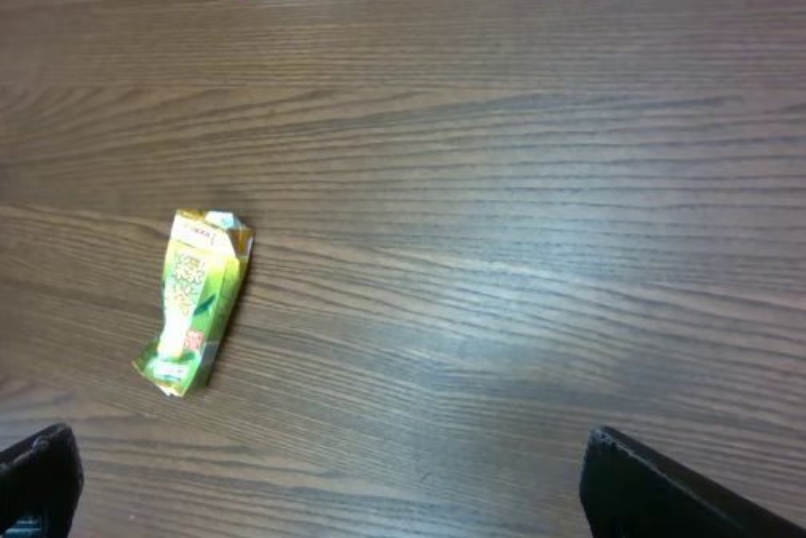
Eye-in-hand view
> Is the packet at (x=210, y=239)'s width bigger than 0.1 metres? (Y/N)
N
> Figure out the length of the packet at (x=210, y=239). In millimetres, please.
141
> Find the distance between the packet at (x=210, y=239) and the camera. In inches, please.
15.3
